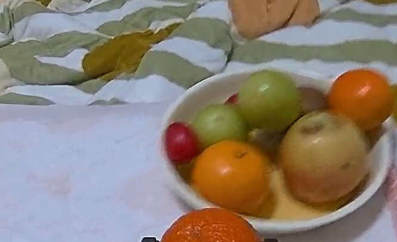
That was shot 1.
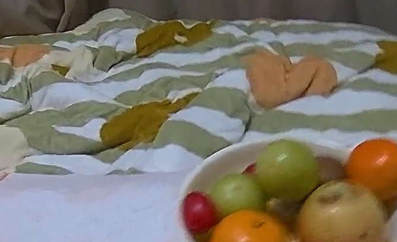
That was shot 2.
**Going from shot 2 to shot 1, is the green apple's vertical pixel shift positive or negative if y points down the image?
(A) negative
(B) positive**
A

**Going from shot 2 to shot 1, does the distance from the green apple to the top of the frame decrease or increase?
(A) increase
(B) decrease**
B

